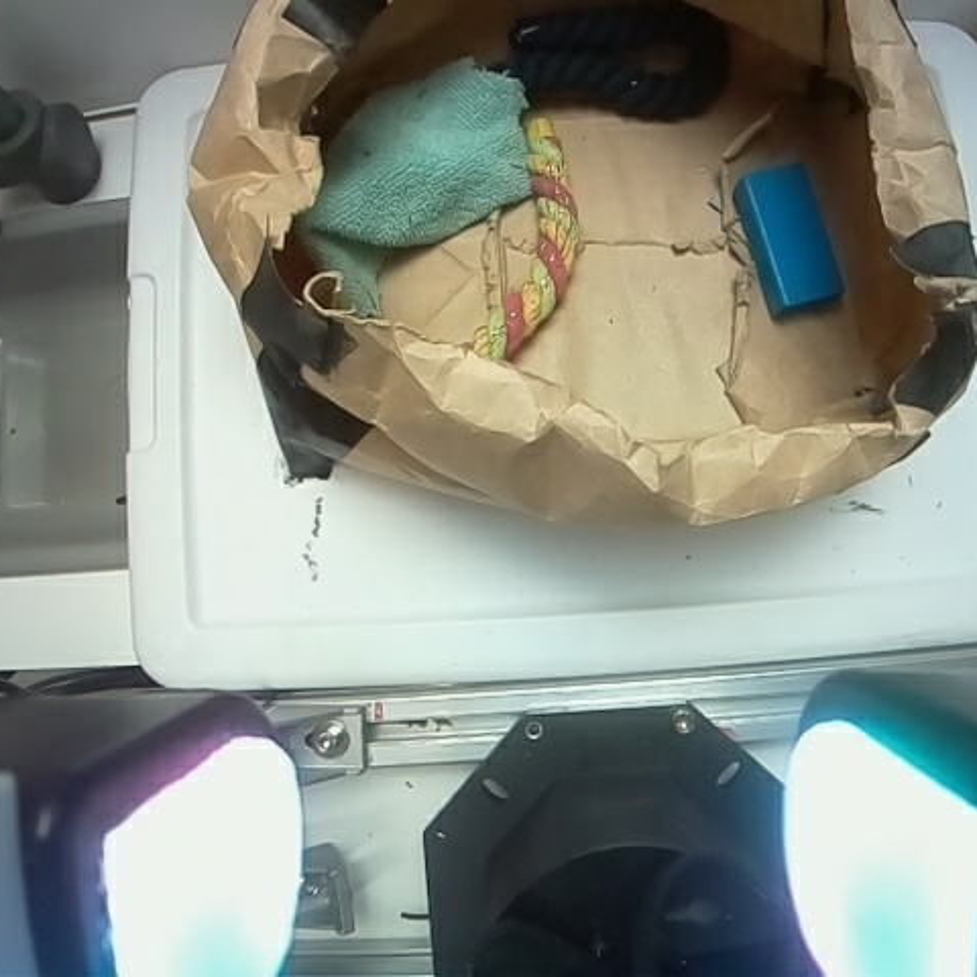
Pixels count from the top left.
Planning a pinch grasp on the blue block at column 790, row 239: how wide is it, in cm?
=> 3 cm
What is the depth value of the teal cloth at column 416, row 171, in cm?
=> 28 cm
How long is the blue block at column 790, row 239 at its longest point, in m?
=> 0.07 m
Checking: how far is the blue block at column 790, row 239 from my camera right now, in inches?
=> 11 in
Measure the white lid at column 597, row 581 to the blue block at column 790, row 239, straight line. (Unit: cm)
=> 17 cm
